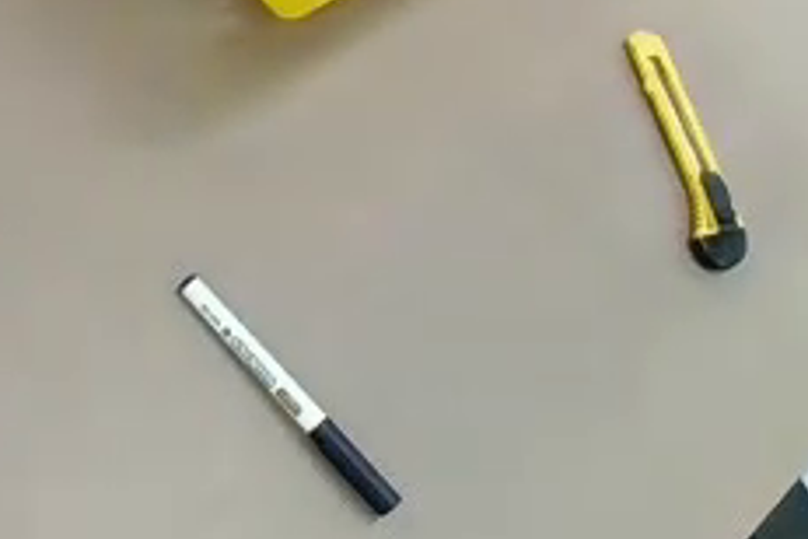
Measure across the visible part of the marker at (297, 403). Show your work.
Actual size: about 13.6 cm
Opposite edges: (188, 280), (392, 510)
Size in the image = sqrt((392 - 188)^2 + (510 - 280)^2) = 307 px
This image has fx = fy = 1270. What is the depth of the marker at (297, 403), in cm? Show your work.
Distance from the camera = focal length * actual size / size in the image = 1270 * 13.6 / 307 = 56.3 cm
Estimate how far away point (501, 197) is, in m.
0.633
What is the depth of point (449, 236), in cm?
61.6
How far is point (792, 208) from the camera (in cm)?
69.3
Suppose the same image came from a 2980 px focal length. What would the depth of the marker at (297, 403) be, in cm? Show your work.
Distance from the camera = focal length * actual size / size in the image = 2980 * 13.6 / 307 = 132.0 cm
